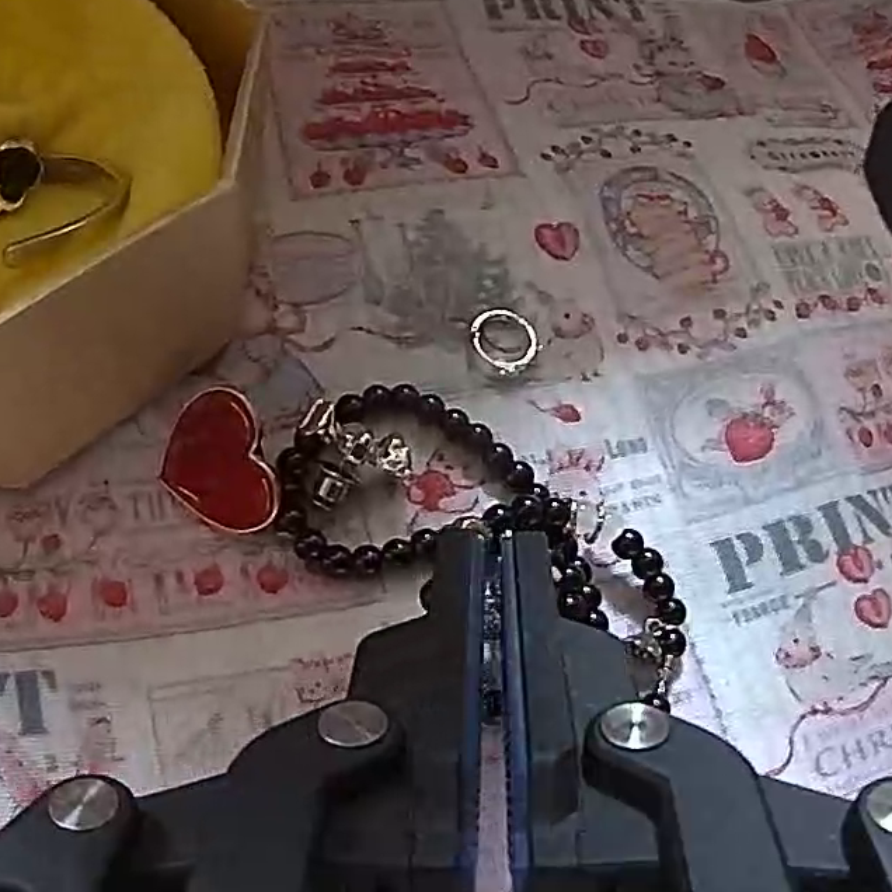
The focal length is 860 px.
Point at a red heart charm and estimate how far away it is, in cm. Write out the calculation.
Pixel: (212, 469)
Endpoints: (192, 397), (236, 534)
Span in the image = √((236 − 192)² + (534 − 397)²) = 144 px
Physical span ≈ 2.5 cm
Distance = focal length × physical span ÷ span in the image = 860 × 2.5 ÷ 144 = 14.9 cm
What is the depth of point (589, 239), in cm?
19.3
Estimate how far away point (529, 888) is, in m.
0.07
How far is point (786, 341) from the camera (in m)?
0.19
